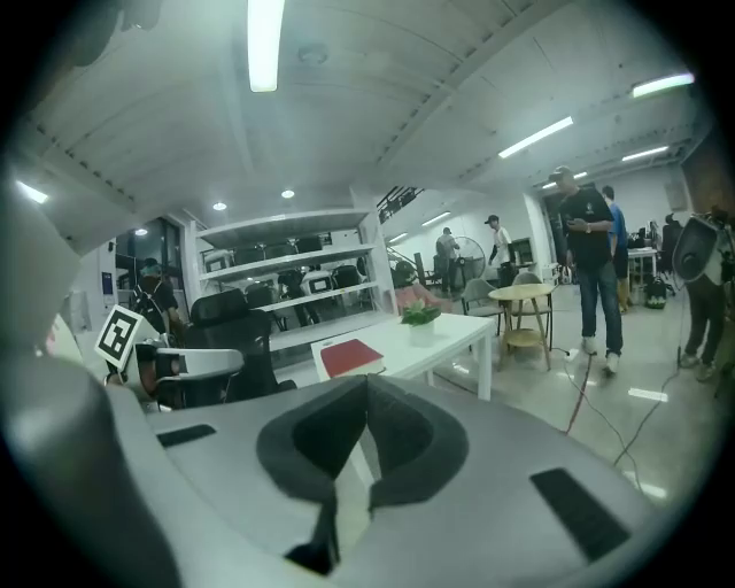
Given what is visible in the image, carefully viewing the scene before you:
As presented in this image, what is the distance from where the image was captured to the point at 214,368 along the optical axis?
0.478 ft

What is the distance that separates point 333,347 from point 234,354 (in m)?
0.577

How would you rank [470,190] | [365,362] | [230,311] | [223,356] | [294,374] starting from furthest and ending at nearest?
1. [470,190]
2. [294,374]
3. [230,311]
4. [365,362]
5. [223,356]

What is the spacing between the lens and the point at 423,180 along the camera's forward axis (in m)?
2.850

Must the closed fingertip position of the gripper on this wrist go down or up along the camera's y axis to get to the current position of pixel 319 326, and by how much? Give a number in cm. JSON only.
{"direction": "down", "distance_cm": 37.2}

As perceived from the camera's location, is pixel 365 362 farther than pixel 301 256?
No

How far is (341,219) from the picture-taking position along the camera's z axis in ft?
6.628

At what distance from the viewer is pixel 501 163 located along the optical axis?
7.485ft

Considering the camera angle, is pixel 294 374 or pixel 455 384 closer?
pixel 455 384

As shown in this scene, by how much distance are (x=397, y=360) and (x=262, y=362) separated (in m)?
0.753

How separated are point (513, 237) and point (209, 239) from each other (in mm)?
5533

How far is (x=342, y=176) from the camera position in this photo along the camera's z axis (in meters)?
2.457

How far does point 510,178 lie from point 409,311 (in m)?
4.779

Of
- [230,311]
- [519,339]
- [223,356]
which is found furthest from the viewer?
[519,339]

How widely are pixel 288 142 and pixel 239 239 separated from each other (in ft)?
4.288

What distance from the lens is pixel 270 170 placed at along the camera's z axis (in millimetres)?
1941

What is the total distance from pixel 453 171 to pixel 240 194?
3.907 metres

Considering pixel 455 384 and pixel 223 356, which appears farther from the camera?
pixel 455 384

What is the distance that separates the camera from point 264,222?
147.7cm

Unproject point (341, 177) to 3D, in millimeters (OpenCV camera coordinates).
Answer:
(-392, -1857, 2494)

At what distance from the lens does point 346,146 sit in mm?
1917

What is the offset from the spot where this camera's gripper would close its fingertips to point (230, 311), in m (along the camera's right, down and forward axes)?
(-0.758, 0.061, 0.719)

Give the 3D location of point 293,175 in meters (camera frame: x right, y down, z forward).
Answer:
(-1.081, -1.742, 2.183)

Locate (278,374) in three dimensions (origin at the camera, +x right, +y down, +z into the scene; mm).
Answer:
(-1102, 1054, 1922)

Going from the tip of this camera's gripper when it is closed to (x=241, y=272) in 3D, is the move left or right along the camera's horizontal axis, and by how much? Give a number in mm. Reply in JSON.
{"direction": "left", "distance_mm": 1215}

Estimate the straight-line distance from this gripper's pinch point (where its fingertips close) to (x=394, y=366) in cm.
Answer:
48.9

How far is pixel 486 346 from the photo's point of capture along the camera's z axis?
0.717 m
